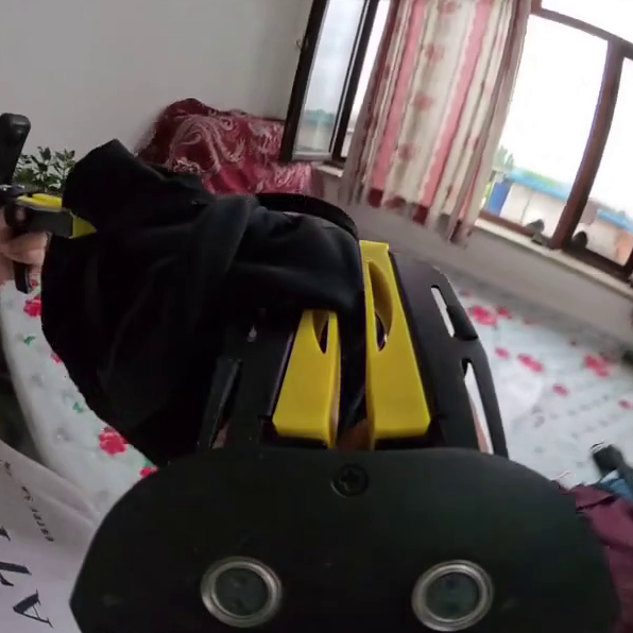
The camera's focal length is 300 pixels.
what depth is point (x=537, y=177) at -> 1.460 m
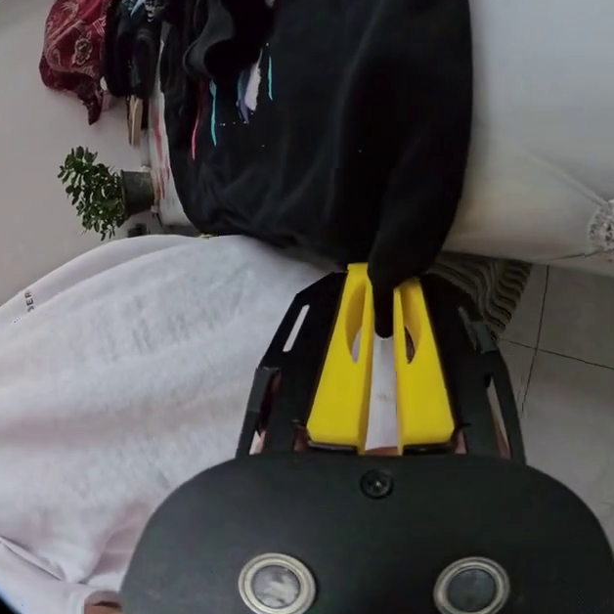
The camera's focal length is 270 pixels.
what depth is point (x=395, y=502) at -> 0.044 m
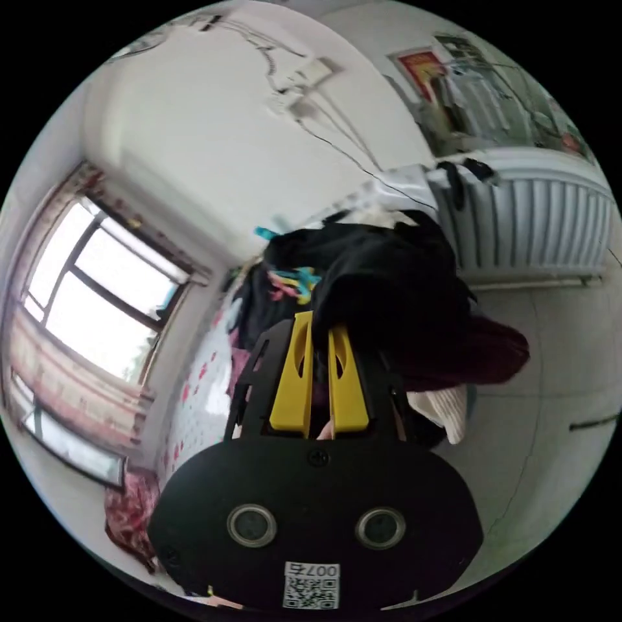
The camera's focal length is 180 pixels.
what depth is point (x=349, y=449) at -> 0.046 m
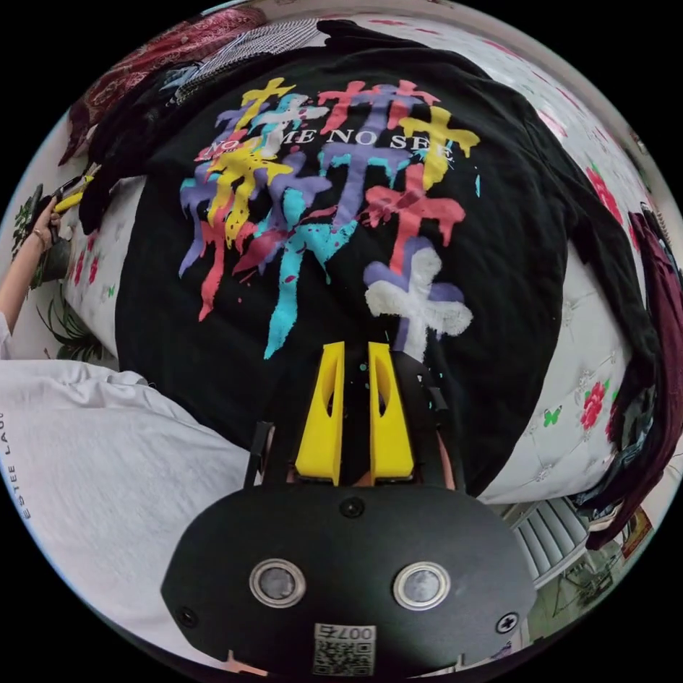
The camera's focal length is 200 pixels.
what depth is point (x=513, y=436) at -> 0.154 m
